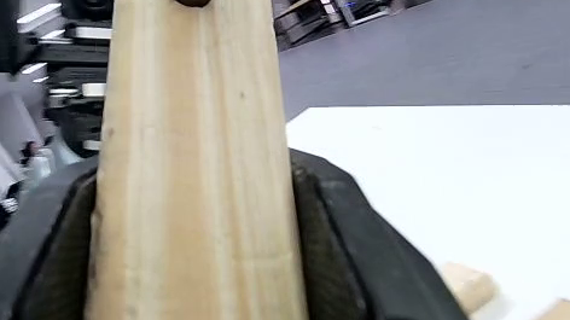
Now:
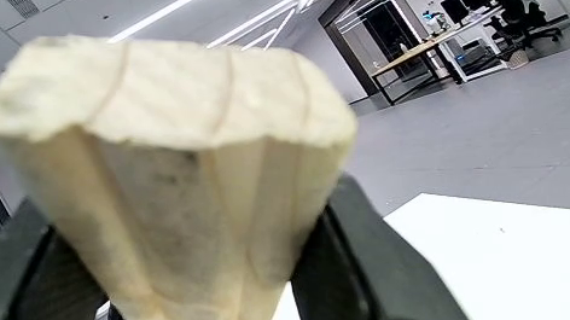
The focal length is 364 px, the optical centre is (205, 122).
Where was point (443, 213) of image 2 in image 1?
[328, 119]
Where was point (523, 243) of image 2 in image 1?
[391, 133]
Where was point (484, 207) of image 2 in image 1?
[362, 110]
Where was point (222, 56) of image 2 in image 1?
moved
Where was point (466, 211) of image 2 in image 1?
[347, 115]
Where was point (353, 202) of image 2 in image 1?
on the gripper
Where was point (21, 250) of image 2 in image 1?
on the gripper
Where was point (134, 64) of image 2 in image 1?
moved
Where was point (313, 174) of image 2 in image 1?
on the gripper
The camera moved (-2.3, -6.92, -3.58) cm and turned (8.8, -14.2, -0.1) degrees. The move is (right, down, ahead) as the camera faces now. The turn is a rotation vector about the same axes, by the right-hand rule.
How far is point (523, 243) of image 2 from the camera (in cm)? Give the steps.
Match in image 1: (391, 133)
Lens distortion: small
With the camera's turn undone = (391, 133) rotated by (-8.8, 14.2, 0.1) degrees = (530, 198)
Shift in y = 198 - 243 = -45 px
Pixels from centre = 198 - 122 = 76 px
Depth = (focal length · move down - pixels from centre · move ahead) / shift = (364 · (-6.92) - 76 · (-3.58)) / (-45) = (-2518.88 - (-272.08)) / (-45) = -2246.8 / (-45) = 49.9 cm
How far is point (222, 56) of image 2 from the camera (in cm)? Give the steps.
Match in image 1: it moved, so can't triangulate
Depth by eye ≈ 6.0 cm
